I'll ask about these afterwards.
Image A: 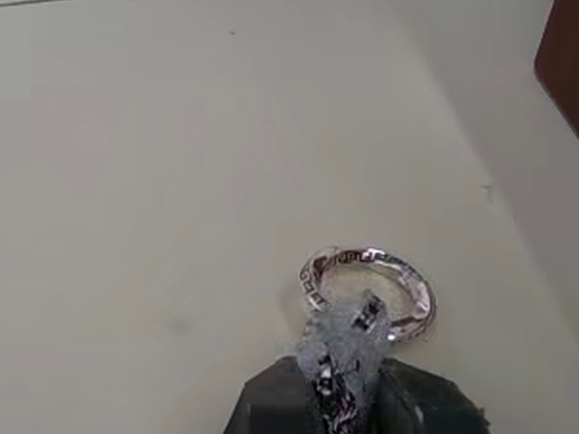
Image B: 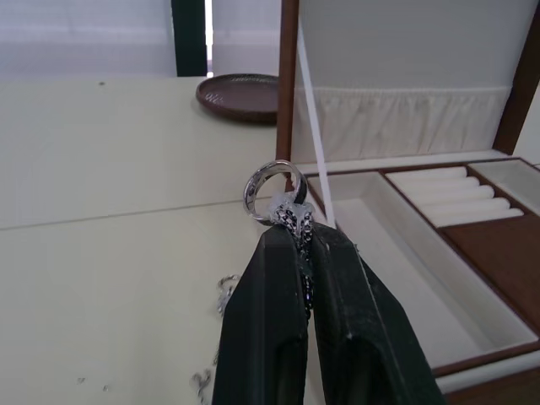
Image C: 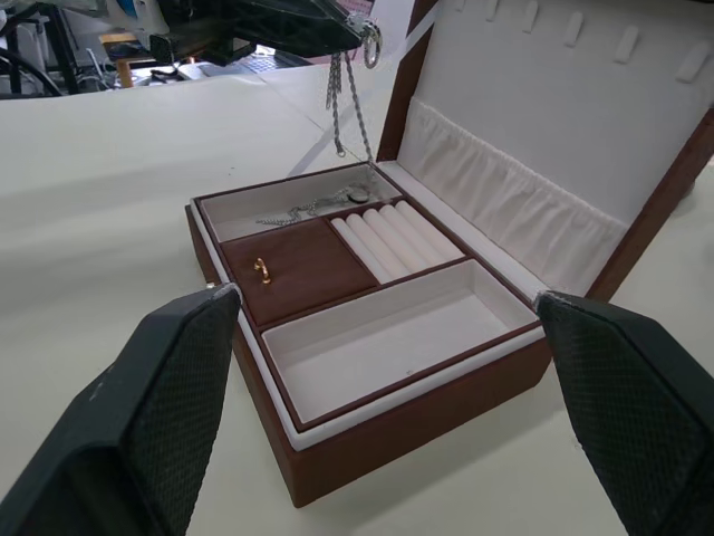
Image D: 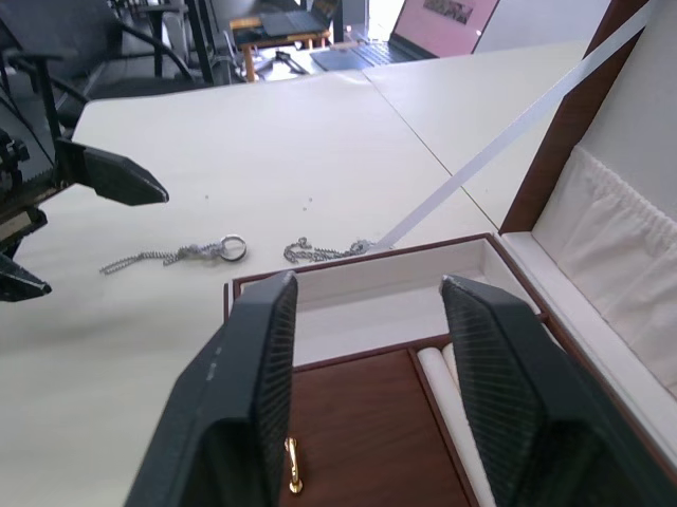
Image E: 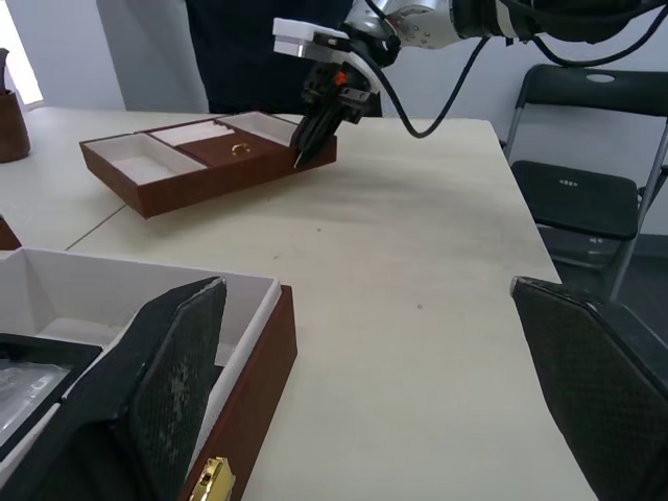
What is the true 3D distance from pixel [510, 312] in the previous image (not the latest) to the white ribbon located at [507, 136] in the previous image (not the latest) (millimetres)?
approx. 161 millimeters
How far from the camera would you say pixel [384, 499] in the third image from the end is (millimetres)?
approx. 226 millimeters
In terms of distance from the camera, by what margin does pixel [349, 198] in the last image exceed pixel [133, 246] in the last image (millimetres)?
approx. 66 millimeters
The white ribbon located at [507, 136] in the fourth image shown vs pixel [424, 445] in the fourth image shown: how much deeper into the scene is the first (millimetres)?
approx. 50 millimeters
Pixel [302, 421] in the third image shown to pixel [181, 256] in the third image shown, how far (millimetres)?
approx. 220 millimeters
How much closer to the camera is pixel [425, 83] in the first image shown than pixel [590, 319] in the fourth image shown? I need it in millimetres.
54 millimeters
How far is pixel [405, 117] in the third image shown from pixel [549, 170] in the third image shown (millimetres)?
approx. 151 millimeters
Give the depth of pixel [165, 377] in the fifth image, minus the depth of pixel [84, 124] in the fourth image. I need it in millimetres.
-456 millimeters
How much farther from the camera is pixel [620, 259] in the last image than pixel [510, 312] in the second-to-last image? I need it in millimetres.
1180 millimeters
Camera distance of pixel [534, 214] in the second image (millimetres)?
approx. 225 millimeters
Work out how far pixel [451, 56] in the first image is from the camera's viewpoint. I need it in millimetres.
approx. 157 millimeters
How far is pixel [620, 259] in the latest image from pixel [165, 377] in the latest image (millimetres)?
approx. 1500 millimeters
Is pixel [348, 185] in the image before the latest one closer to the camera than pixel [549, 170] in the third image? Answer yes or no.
no
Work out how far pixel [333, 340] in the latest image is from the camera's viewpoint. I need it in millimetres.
approx. 247 millimeters
